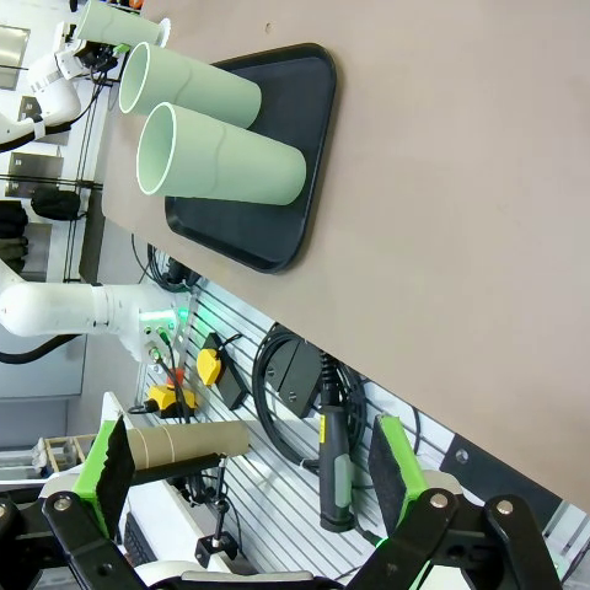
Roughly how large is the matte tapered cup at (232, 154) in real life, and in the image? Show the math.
True size ~ 17.1 cm
Endpoints: (138, 147), (304, 160)
Size in pixels = sqrt((304 - 138)**2 + (160 - 147)**2) = 167 px
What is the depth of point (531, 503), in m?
0.351
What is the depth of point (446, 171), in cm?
31.9
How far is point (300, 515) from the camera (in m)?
0.666
